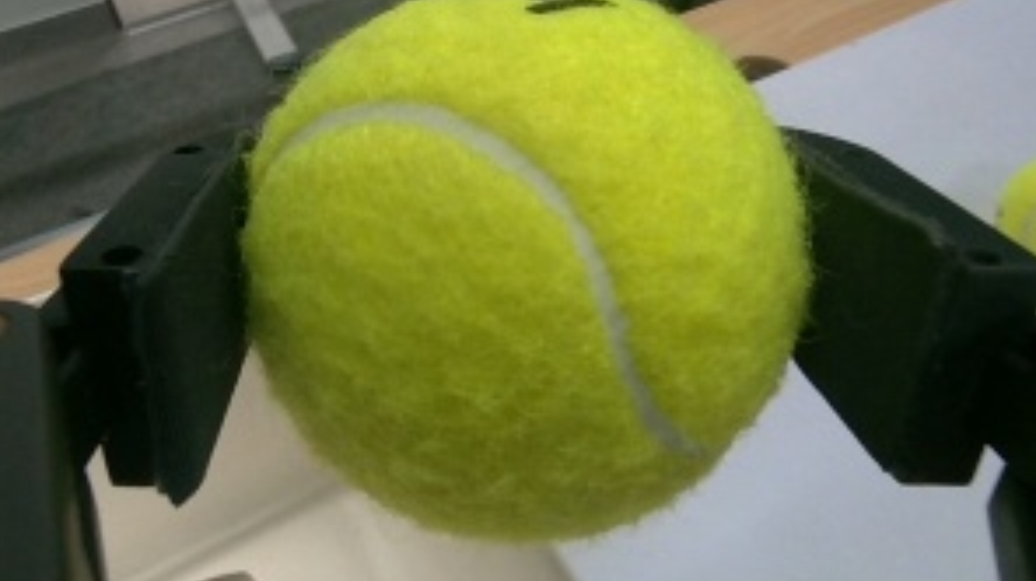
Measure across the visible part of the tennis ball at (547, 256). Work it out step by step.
Real size: about 6.7 cm
Endpoints: (249, 281), (804, 235)
Size in pixels = sqrt((804 - 249)^2 + (281 - 235)^2) = 557 px
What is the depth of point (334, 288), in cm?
8.5
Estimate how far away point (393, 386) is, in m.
0.08
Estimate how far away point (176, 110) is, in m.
1.51
